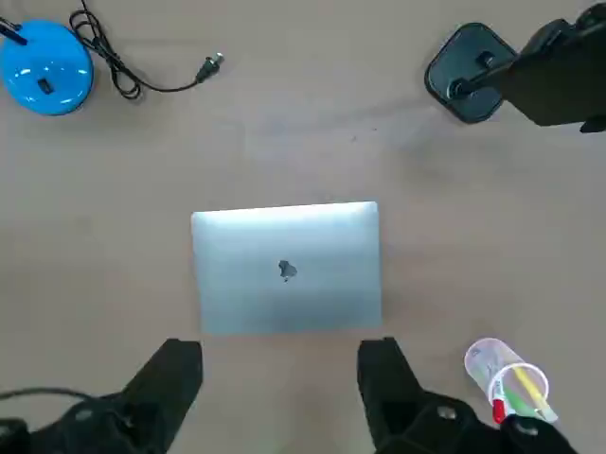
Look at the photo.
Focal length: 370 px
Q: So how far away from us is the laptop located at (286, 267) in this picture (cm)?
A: about 60.7 cm
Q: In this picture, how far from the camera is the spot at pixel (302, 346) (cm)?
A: about 63.1 cm
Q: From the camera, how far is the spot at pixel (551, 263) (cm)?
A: about 61.4 cm
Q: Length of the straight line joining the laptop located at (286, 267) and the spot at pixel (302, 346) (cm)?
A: about 14.4 cm
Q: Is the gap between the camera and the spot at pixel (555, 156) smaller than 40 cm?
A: no
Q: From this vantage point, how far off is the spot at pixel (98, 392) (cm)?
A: about 64.9 cm
